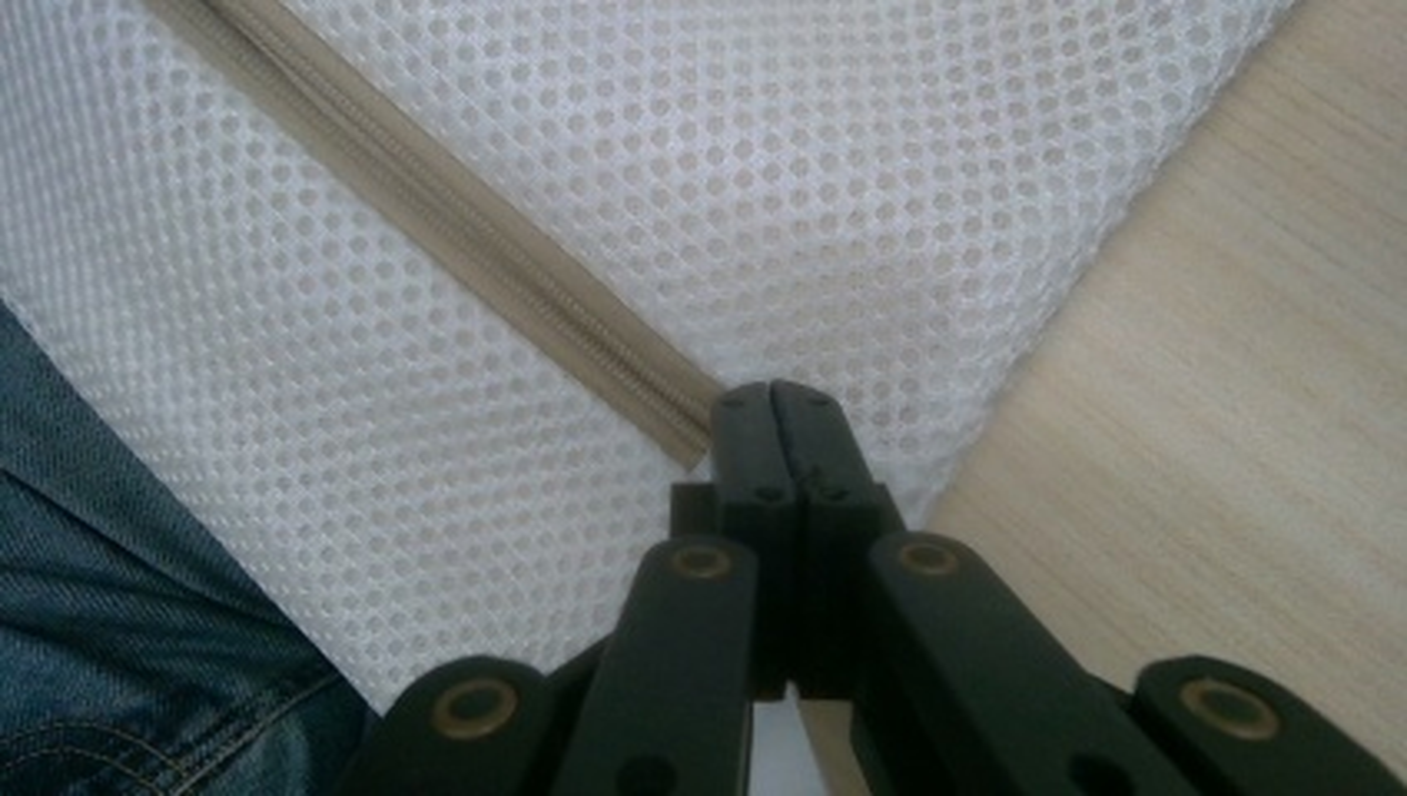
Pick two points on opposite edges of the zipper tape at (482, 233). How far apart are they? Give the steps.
True size ≈ 1.2 cm
Edge pixels: (414, 239), (471, 174)
Apparent size = √((471 − 414)² + (239 − 174)²) = 86 px
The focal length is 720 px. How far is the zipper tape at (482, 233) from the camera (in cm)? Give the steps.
Depth = focal length × true size / apparent size = 720 × 1.2 / 86 = 10.0 cm
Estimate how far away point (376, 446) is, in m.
0.101
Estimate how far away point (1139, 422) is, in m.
0.103
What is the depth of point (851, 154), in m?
0.106
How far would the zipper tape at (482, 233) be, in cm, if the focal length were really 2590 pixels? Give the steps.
Depth = focal length × true size / apparent size = 2590 × 1.2 / 86 = 36.1 cm
